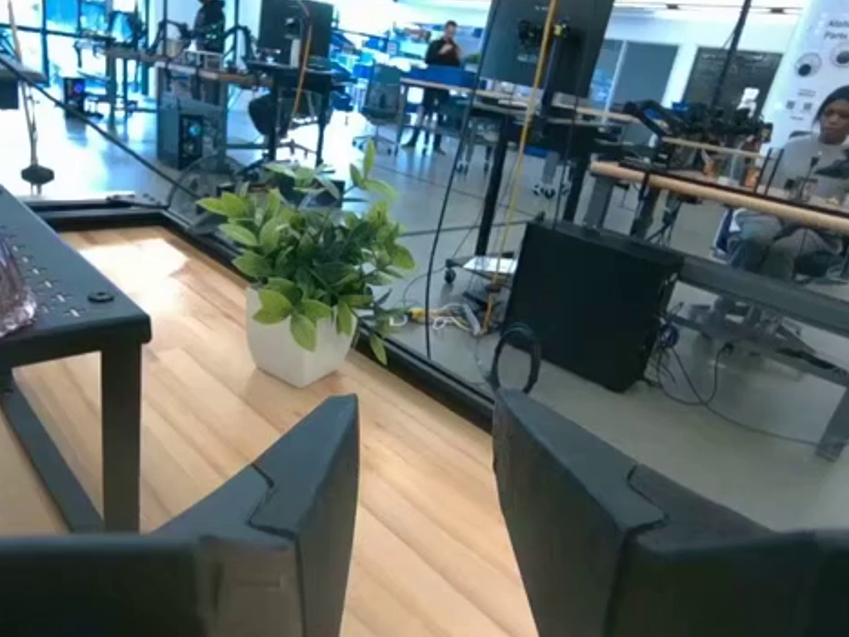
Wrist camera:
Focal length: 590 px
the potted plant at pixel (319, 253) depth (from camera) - 414 mm.
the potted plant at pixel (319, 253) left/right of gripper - Left.
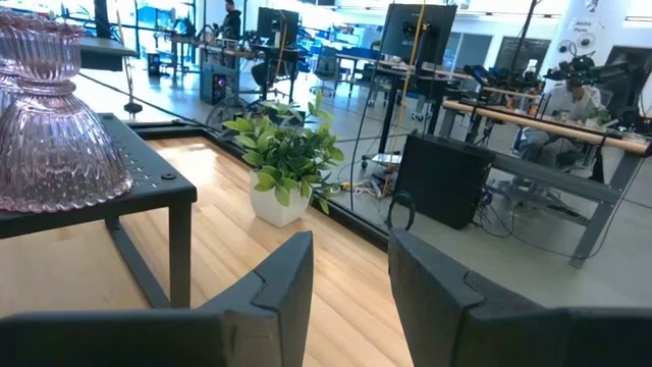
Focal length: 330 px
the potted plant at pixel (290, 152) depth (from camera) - 414 mm.
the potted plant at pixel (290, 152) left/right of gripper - Left.
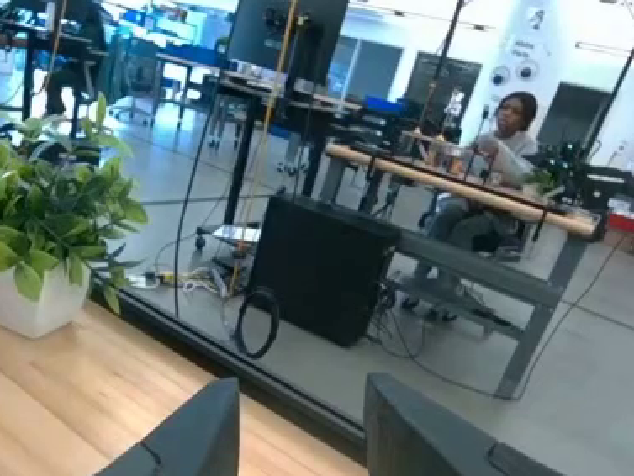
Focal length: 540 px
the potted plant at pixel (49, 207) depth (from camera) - 384 mm.
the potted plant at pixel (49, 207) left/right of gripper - Left.
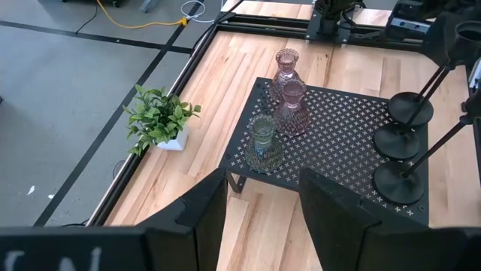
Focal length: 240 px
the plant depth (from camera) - 508 mm.
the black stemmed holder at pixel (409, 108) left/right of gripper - Right.
